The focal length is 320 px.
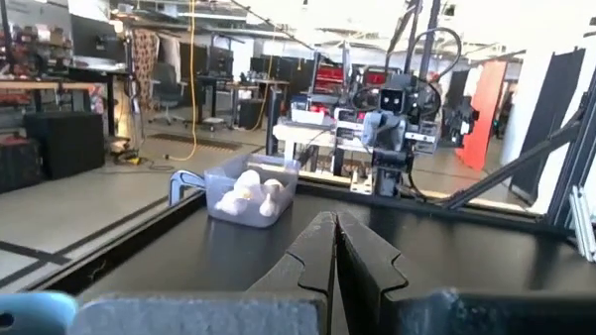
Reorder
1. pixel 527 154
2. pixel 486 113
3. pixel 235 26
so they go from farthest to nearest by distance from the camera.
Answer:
1. pixel 235 26
2. pixel 486 113
3. pixel 527 154

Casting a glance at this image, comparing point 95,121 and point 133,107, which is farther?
point 133,107

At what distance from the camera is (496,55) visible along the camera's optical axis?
454.3 centimetres

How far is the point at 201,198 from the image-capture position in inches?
24.56

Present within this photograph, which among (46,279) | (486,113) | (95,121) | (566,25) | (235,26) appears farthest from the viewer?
(235,26)

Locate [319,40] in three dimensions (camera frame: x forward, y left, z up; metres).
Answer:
(4.963, -0.338, 1.960)

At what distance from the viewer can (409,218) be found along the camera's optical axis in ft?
2.145

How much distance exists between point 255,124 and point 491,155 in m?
3.790

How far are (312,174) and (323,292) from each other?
801 millimetres

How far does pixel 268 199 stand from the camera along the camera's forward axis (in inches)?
20.87

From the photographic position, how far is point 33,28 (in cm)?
369.0

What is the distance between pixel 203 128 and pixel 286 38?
6.627 ft

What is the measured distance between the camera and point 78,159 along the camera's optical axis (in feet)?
10.462

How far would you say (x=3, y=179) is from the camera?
2.616 m

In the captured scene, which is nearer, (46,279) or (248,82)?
(46,279)

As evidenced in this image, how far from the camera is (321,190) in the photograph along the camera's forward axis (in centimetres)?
74.4

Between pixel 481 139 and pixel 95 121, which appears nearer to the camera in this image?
pixel 95 121

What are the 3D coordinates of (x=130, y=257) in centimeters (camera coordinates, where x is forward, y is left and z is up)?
(43.0, 22.3, -12.0)

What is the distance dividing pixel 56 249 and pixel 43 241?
0.153 metres

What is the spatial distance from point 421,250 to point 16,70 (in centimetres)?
410.3

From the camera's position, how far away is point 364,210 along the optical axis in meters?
0.675

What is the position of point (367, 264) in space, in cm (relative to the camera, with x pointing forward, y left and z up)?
(6.8, -1.5, -2.1)

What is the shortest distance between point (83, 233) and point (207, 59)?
11.717 ft
